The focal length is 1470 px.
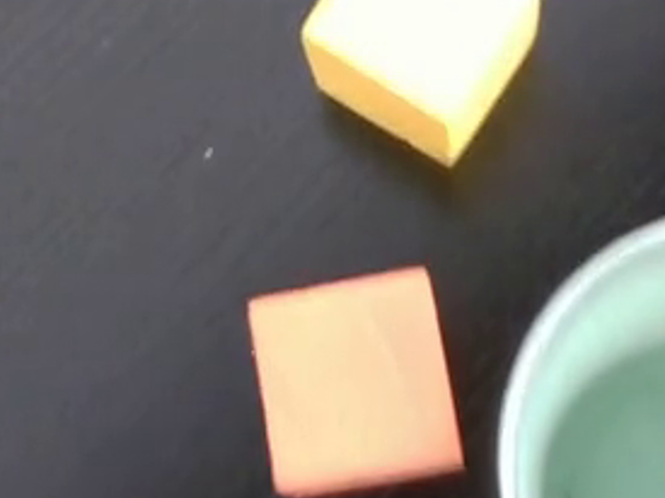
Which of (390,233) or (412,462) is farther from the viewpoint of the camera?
(390,233)

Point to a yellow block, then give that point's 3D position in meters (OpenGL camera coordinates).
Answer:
(424, 22), at (0.019, 0.048, -0.313)

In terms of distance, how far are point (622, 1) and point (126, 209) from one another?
0.427ft

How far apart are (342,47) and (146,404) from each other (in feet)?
0.32

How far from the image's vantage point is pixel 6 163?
36.7 cm

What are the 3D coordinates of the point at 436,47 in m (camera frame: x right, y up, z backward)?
(0.022, 0.043, -0.311)

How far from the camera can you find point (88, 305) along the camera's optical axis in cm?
35.4

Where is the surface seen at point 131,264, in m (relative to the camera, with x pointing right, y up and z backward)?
(-0.049, -0.004, -0.355)

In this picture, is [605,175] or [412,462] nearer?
[412,462]

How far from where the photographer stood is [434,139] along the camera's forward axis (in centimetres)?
32.7

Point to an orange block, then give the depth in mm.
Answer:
(356, 383), 291 mm

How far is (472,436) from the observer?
1.083 feet

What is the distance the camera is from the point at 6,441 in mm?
347

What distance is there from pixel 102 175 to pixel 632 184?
0.13m

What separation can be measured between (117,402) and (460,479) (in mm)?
83

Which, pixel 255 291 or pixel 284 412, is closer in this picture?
pixel 284 412

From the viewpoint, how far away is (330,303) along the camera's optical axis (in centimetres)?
29.6

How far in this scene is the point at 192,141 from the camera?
36.3 centimetres

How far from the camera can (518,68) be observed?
0.35 m
